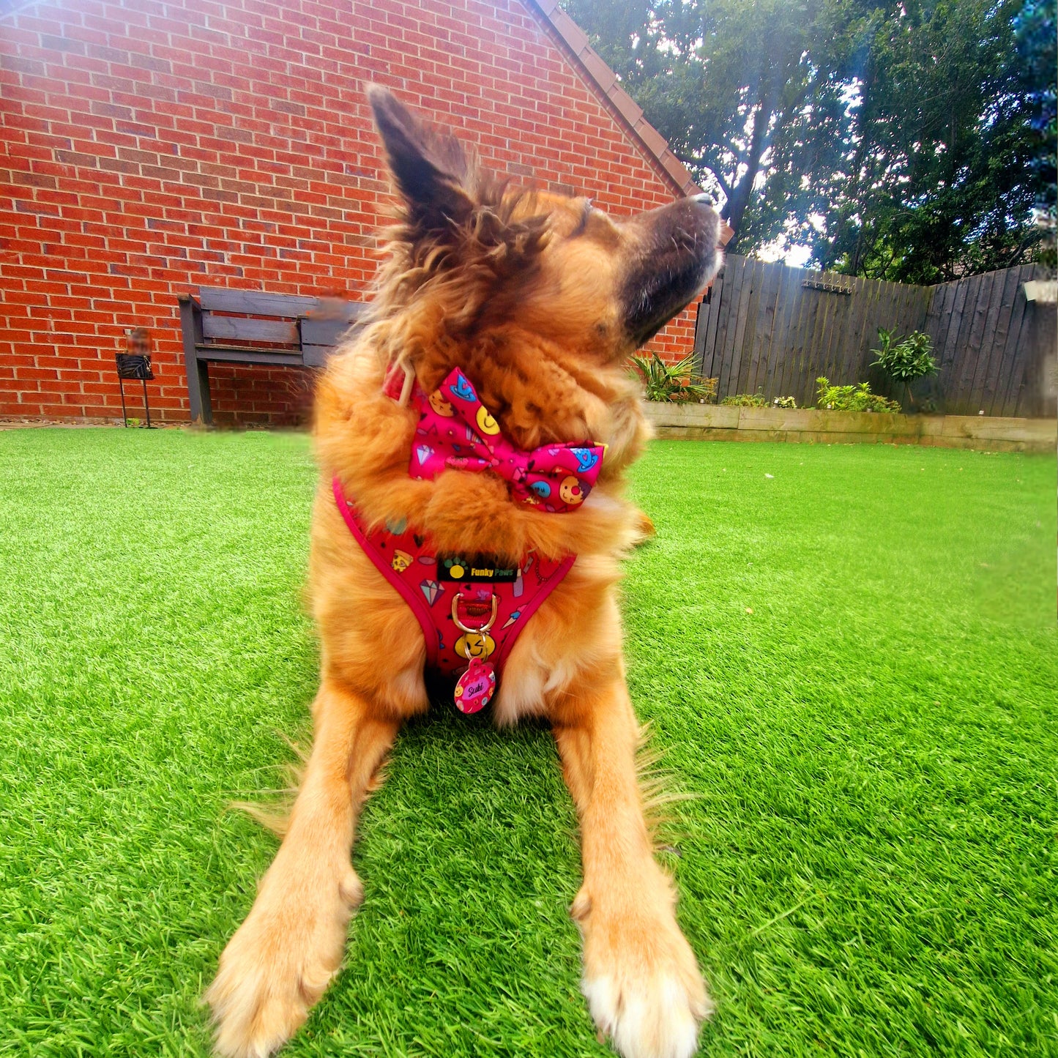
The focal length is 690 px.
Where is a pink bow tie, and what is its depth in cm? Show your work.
Position in the image: (489, 449)
Edges: (419, 418), (591, 490)
Apparent size = √((591 − 419)² + (490 − 418)²) = 186 px
True size ≈ 15.3 cm
Distance from the camera = focal length × true size / apparent size = 690 × 15.3 / 186 = 56.8 cm
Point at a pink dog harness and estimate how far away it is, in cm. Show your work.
Position in the image: (475, 584)
Edges: (459, 708), (466, 378)
Apparent size = √((466 − 459)² + (708 − 378)²) = 330 px
True size ≈ 27.1 cm
Distance from the camera = focal length × true size / apparent size = 690 × 27.1 / 330 = 56.7 cm
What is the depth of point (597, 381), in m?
0.64
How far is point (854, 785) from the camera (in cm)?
53.3
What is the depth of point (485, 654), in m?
0.57
